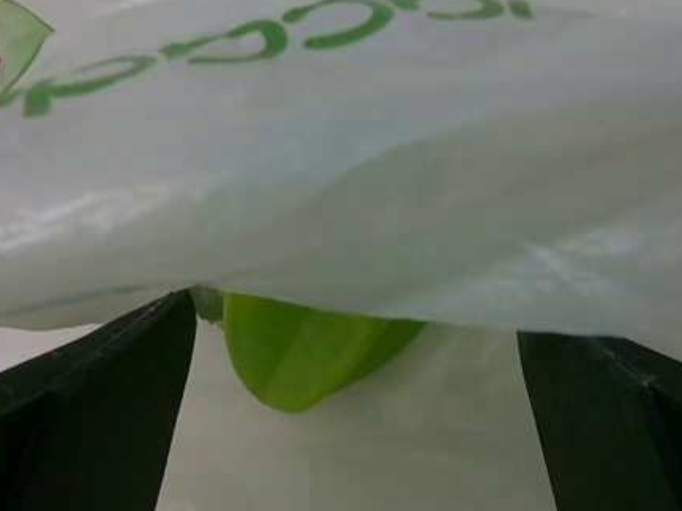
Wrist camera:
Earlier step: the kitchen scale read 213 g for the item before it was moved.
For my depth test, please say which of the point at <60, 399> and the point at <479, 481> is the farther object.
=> Looks like the point at <479, 481>.
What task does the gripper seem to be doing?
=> Bagging or unbagging a green item
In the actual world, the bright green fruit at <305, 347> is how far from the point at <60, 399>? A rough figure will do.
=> Straight line: 0.11 meters.
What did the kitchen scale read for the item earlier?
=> 213 g
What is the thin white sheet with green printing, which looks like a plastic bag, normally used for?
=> Carrying shopping or groceries
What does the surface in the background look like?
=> It is a plain, pale whitish surface.
